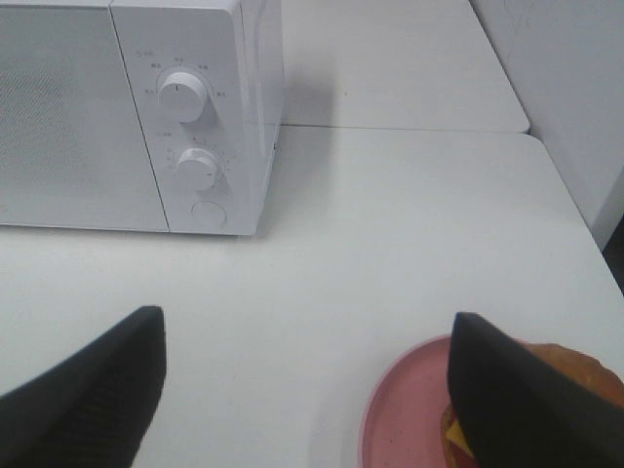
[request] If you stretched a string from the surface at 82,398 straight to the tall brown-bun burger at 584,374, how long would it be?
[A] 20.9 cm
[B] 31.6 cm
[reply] [B] 31.6 cm
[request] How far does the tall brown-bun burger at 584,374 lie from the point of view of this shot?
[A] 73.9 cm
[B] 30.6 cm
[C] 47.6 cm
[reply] [B] 30.6 cm
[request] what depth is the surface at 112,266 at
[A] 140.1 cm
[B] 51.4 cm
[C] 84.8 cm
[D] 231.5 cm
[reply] [B] 51.4 cm
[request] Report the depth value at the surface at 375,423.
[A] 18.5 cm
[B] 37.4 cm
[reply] [B] 37.4 cm
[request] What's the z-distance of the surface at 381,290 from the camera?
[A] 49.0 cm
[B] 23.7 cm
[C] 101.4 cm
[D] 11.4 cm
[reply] [A] 49.0 cm
